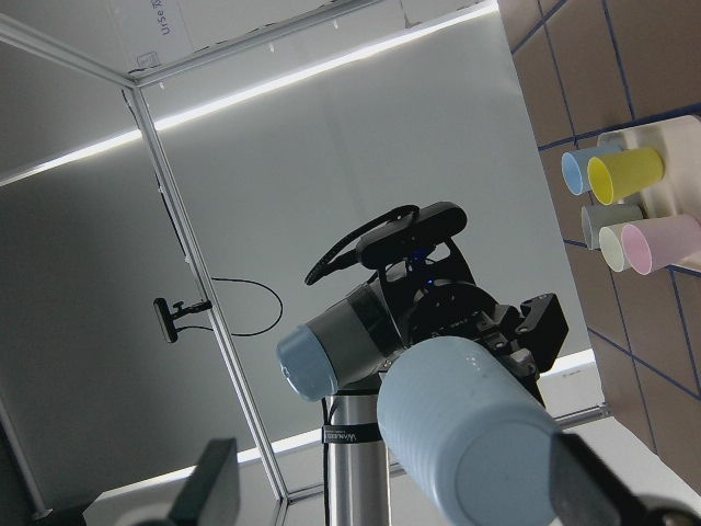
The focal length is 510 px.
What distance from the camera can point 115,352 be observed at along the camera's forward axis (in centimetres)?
263.3

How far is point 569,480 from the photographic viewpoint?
13.2cm

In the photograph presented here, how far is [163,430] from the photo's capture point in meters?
2.67

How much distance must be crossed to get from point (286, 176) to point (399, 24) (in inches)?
35.30

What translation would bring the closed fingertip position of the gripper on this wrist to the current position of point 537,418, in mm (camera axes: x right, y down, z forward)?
(62, 4, 45)

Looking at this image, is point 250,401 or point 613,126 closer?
point 613,126

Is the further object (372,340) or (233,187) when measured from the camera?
(233,187)

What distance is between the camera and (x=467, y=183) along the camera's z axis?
246.0 cm

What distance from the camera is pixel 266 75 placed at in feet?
8.05

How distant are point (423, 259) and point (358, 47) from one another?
2.26 meters

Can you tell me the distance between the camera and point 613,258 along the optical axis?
812mm

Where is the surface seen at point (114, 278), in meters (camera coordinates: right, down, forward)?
(-1.235, 0.097, 2.581)

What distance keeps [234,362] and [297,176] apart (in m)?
1.35

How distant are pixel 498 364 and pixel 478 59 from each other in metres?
2.41

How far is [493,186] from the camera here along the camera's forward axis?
8.052 ft

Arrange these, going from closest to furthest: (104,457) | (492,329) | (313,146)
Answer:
(492,329)
(313,146)
(104,457)

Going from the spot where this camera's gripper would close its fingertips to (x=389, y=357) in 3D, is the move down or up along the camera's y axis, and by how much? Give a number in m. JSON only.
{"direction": "down", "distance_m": 0.036}

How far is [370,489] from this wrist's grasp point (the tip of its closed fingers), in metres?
0.46

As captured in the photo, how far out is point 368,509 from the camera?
0.57 metres

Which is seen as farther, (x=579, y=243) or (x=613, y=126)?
(x=579, y=243)

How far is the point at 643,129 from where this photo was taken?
76.5cm

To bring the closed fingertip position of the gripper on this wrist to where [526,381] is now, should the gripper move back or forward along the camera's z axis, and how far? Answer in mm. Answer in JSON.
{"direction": "forward", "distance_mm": 90}

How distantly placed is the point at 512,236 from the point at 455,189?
1.187 ft

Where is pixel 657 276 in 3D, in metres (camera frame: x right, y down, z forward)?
(0.519, 0.029, 0.871)

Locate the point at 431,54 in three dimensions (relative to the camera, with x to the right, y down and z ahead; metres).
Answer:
(0.352, -0.973, 2.395)

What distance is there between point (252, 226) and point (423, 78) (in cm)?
110.1

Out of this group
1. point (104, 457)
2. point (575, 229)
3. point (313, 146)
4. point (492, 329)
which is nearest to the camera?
point (492, 329)
